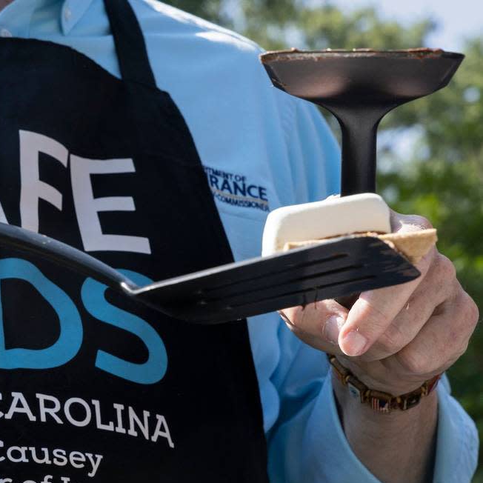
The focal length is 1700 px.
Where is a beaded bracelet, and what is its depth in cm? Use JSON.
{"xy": [381, 396], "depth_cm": 91.3}
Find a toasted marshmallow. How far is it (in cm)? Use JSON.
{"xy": [325, 220], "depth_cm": 76.0}
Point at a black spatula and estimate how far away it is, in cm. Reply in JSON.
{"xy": [188, 289], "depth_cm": 74.1}
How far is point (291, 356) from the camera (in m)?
1.044
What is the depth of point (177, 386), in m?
0.920
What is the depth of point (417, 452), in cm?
97.2
